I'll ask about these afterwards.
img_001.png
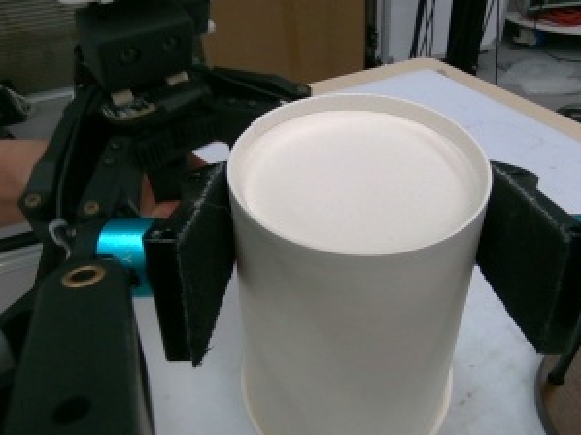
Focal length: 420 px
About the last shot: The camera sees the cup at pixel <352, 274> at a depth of 77 mm.
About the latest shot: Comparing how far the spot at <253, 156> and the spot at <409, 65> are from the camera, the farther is the spot at <409, 65>.
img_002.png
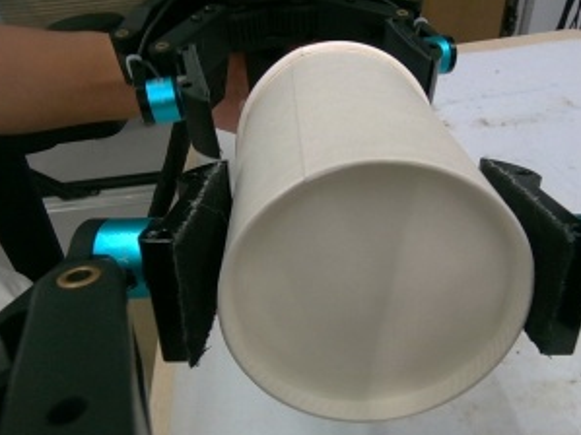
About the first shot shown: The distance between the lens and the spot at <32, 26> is 2019 mm.
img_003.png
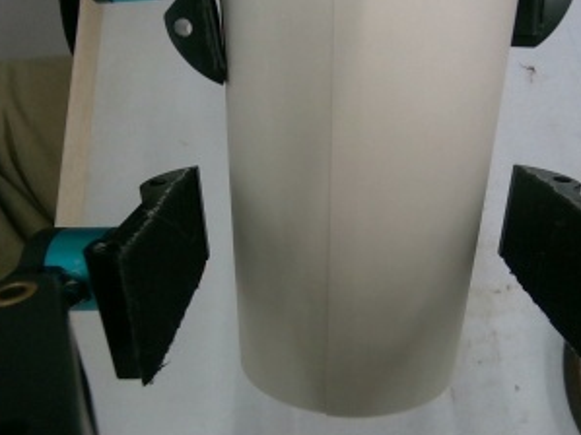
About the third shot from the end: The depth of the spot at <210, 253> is 88 mm.
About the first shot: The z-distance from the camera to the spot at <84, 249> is 84 mm.
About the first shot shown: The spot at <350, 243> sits 80 mm from the camera.
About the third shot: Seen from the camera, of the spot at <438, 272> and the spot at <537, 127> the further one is the spot at <537, 127>.
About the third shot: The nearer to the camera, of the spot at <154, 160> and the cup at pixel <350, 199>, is the cup at pixel <350, 199>.
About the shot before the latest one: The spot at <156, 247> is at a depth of 77 mm.
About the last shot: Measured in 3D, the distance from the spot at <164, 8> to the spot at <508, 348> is 261 mm.
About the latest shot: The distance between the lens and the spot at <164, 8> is 246 mm.
